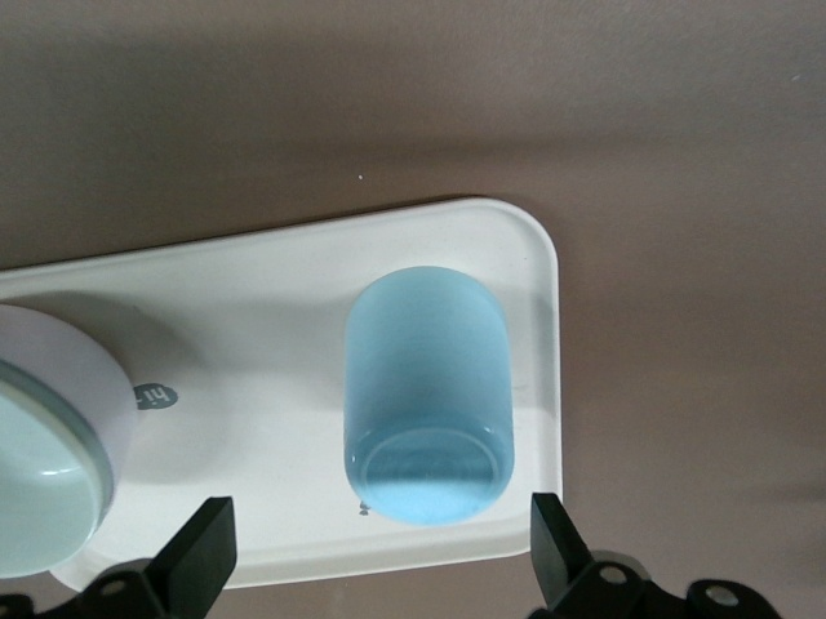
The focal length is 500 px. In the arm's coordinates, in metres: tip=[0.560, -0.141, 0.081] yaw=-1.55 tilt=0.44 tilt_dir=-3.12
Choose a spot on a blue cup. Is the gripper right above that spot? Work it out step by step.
Blue cup: pixel (429, 405)
Spot straight below the gripper: (385, 504)
Offset right in the picture ≈ 0.015 m
Offset up in the picture ≈ 0.035 m
Picture right, in the arm's axes = (cos(yaw), sin(yaw)) = (cos(-1.55), sin(-1.55)) = (0.021, -1.000)
Picture up, in the arm's axes = (-sin(yaw), cos(yaw)) = (1.000, 0.021)
Move = offset right × picture right + offset up × picture up = 0.015 × (0.021, -1.000) + 0.035 × (1.000, 0.021) = (0.035, -0.014) m
New position = tip + move = (0.560, -0.141) + (0.035, -0.014) = (0.595, -0.155) m
Distance to move = √(0.035² + (-0.014)²) = 0.038 m
Lined up (within 0.02 m)? 0.038 ≥ 0.02, so no
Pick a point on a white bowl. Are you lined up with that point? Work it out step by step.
White bowl: pixel (67, 396)
Spot straight below the gripper: (385, 504)
Offset right in the picture ≈ -0.128 m
Offset up in the picture ≈ 0.013 m
Picture right, in the arm's axes = (cos(yaw), sin(yaw)) = (cos(-1.55), sin(-1.55)) = (0.021, -1.000)
Picture up, in the arm's axes = (-sin(yaw), cos(yaw)) = (1.000, 0.021)
Move = offset right × picture right + offset up × picture up = -0.128 × (0.021, -1.000) + 0.013 × (1.000, 0.021) = (0.010, 0.128) m
New position = tip + move = (0.560, -0.141) + (0.010, 0.128) = (0.570, -0.013) m
Distance to move = √(0.010² + 0.128²) = 0.128 m
Lined up (within 0.02 m)? 0.128 ≥ 0.02, so no
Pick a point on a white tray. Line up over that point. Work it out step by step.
White tray: pixel (230, 321)
Spot straight below the gripper: (385, 504)
Offset right in the picture ≈ -0.077 m
Offset up in the picture ≈ 0.017 m
Picture right, in the arm's axes = (cos(yaw), sin(yaw)) = (cos(-1.55), sin(-1.55)) = (0.021, -1.000)
Picture up, in the arm's axes = (-sin(yaw), cos(yaw)) = (1.000, 0.021)
Move = offset right × picture right + offset up × picture up = -0.077 × (0.021, -1.000) + 0.017 × (1.000, 0.021) = (0.015, 0.077) m
New position = tip + move = (0.560, -0.141) + (0.015, 0.077) = (0.575, -0.064) m
Distance to move = √(0.015² + 0.077²) = 0.078 m
Lined up before moving (within 0.02 m)? 0.078 ≥ 0.02, so no
